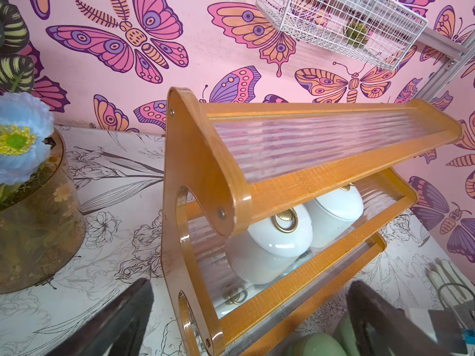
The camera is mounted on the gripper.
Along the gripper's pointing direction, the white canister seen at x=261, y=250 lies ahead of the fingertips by 66 mm.
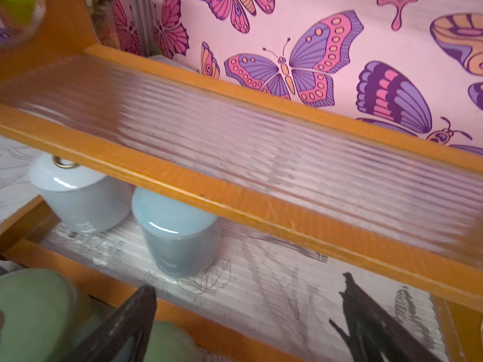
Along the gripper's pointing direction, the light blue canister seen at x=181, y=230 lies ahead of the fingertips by 70 mm.
